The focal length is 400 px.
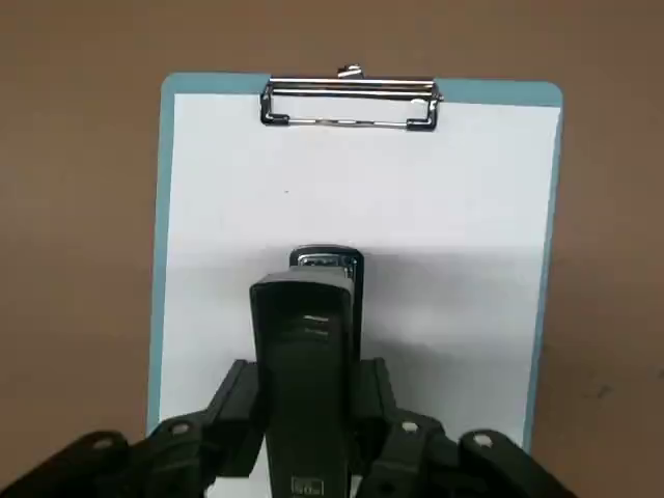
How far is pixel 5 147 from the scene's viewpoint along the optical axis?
0.811 ft

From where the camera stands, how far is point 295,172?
22.4cm

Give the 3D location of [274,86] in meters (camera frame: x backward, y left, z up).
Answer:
(-0.218, 0.033, 0.091)

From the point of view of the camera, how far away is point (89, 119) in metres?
0.240

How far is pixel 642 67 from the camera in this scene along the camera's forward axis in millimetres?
204

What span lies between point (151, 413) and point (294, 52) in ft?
0.751

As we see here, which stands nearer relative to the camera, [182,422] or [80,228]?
[182,422]

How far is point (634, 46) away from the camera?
0.668 feet

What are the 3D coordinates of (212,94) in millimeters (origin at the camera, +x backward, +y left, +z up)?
(-228, 70, 91)

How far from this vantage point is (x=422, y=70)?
8.51 inches

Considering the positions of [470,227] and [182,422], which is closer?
[182,422]

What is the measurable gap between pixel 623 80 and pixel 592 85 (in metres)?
0.015

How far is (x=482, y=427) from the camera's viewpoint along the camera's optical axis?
0.218 meters

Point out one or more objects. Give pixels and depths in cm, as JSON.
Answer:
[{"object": "metal clip", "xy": [352, 101], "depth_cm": 21.7}, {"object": "stapler", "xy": [308, 348], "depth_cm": 12.6}]

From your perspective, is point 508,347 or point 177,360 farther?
point 177,360

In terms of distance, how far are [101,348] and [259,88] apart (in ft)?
0.602

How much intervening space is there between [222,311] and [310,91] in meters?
0.134

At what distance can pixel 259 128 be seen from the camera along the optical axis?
22.5cm
